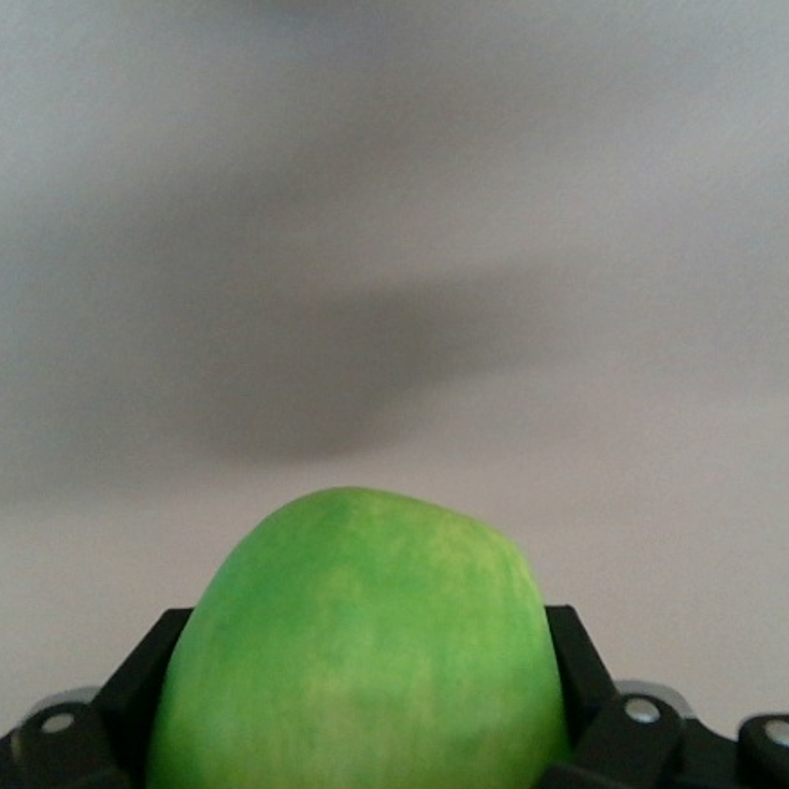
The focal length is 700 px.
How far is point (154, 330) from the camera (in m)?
0.273
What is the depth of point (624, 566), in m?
0.336
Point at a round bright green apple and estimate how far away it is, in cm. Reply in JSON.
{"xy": [362, 658], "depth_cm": 10.4}
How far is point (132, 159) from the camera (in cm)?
23.5
